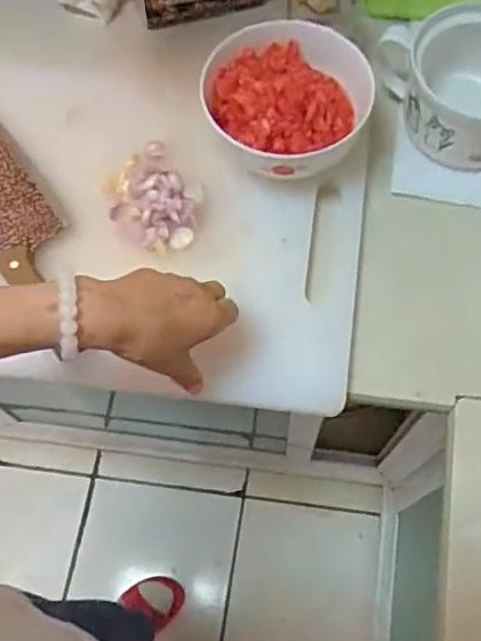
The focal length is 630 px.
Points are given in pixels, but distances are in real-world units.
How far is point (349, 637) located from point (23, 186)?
37.07 inches

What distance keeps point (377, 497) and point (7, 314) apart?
947mm

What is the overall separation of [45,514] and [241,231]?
90.9 centimetres

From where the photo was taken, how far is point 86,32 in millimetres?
714

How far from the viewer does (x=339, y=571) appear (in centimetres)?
114.9

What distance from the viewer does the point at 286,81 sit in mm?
572

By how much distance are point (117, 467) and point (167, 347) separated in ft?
2.872

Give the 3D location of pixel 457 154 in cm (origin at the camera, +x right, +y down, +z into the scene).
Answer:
(20.5, -15.6, 59.8)

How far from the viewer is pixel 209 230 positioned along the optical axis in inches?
22.92

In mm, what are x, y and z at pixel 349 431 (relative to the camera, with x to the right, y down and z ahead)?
(188, 192, 1072)

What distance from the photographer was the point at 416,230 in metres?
0.606

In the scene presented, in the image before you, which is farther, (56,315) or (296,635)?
(296,635)

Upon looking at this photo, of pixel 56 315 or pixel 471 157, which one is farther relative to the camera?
pixel 471 157

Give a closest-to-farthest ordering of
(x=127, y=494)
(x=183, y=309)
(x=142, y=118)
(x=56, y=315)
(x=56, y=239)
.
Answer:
(x=56, y=315) < (x=183, y=309) < (x=56, y=239) < (x=142, y=118) < (x=127, y=494)

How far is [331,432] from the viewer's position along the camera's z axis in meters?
1.084

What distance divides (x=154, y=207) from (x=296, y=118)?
0.482 ft

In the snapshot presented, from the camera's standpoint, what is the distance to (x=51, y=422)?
1203 mm

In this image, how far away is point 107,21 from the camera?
70.4cm

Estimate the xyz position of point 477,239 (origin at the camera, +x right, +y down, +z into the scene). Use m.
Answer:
(0.225, -0.077, 0.595)

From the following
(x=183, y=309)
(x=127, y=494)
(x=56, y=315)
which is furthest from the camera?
(x=127, y=494)

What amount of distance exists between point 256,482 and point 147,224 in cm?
75.5

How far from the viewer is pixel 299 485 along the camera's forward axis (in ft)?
3.903

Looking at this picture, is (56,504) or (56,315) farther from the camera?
(56,504)
